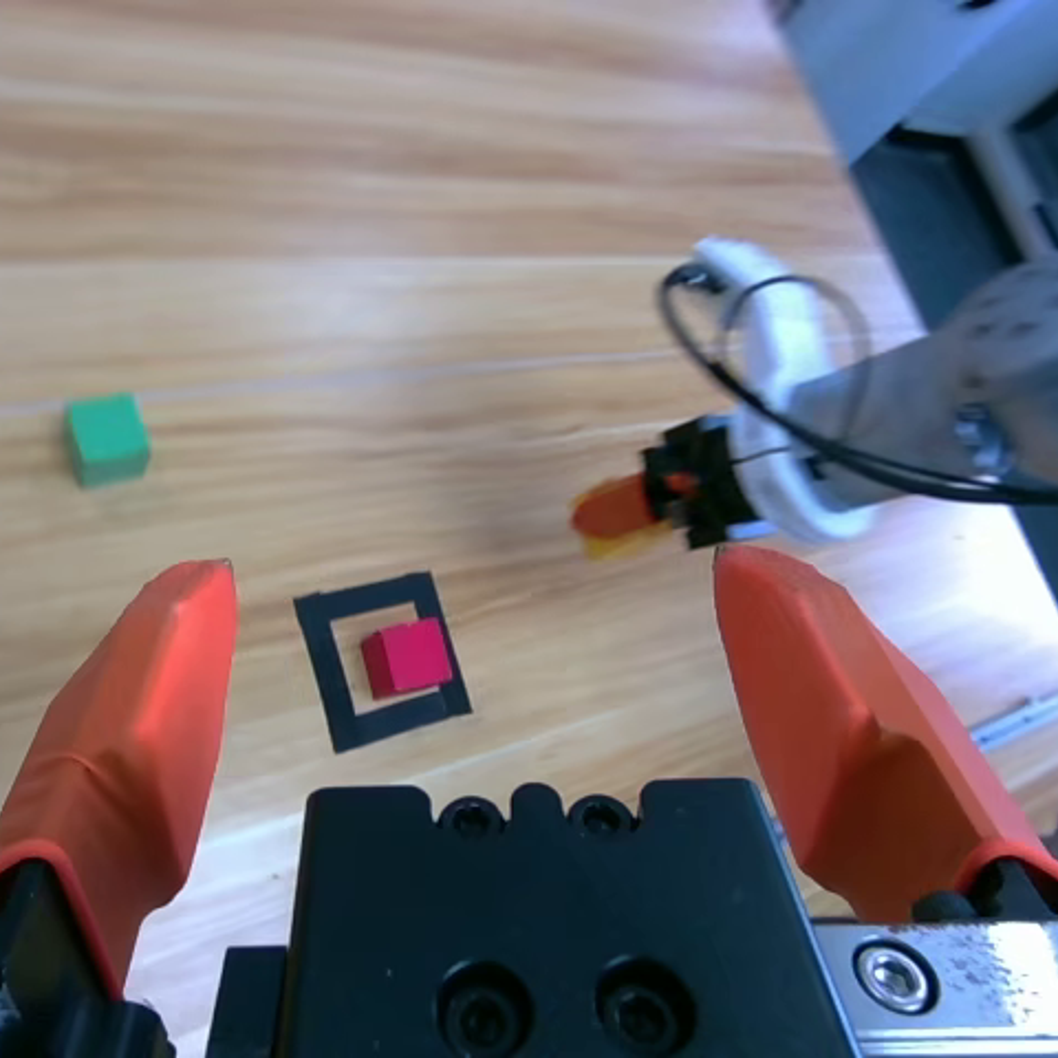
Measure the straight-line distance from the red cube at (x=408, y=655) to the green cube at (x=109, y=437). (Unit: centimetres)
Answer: 22.3 cm
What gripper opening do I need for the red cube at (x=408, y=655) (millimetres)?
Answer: 52 mm
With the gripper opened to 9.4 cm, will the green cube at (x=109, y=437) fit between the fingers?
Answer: Yep
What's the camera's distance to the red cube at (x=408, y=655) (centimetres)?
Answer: 54.3 cm
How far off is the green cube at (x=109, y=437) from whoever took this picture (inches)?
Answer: 20.0 in
